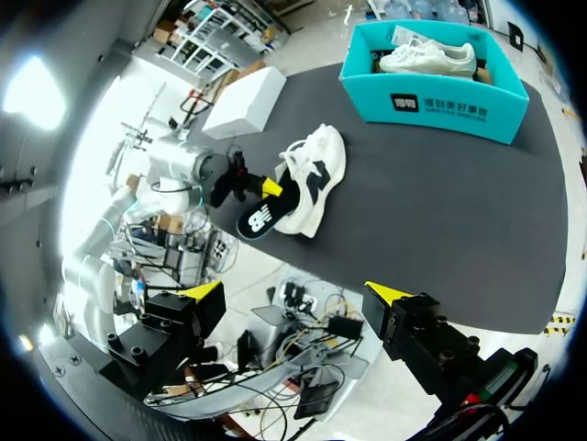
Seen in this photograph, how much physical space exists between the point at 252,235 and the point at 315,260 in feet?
0.553

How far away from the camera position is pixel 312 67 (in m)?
1.844

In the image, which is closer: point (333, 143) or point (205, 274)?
point (333, 143)

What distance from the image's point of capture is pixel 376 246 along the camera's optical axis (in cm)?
37.0

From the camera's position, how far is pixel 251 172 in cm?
65.5

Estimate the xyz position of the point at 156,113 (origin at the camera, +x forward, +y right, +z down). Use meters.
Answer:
(3.117, -3.152, -2.347)

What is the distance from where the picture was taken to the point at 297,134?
1.860ft

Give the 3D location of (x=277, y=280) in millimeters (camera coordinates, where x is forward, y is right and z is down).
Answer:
(1432, -135, 488)

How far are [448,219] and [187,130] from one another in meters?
1.732

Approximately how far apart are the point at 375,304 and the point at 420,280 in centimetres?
30.0

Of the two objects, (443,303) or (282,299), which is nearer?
(443,303)

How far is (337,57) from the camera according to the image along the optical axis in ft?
5.457

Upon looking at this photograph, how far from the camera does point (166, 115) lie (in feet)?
10.942

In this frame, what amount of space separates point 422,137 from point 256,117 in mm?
552

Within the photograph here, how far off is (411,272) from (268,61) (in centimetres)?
368.5

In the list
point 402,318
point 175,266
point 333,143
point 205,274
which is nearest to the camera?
point 402,318

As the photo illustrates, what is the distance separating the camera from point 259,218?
1.218ft

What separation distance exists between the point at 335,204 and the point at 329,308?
2.694 feet

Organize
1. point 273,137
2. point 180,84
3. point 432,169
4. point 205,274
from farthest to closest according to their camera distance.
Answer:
point 180,84 > point 205,274 > point 273,137 > point 432,169

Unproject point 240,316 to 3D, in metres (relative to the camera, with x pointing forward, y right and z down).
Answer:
(1.578, -0.500, 0.917)

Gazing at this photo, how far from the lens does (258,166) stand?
0.642 meters

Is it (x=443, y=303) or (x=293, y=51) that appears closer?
(x=443, y=303)

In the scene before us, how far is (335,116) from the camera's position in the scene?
49.9cm
